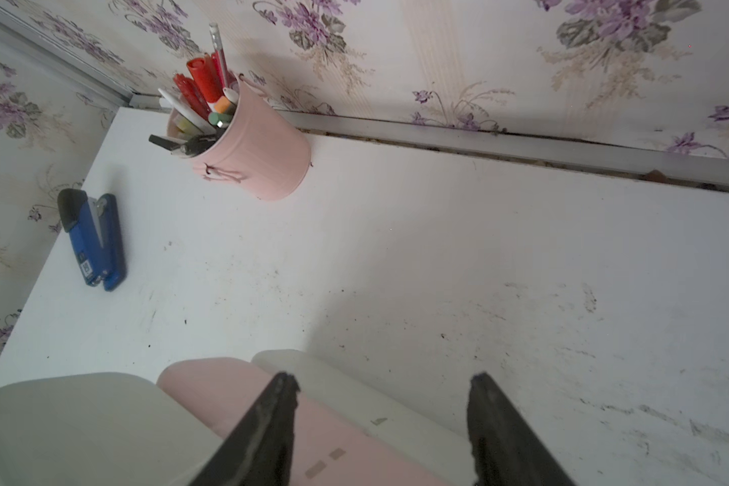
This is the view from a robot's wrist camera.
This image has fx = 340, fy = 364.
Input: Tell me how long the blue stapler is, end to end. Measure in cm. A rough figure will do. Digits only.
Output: 13
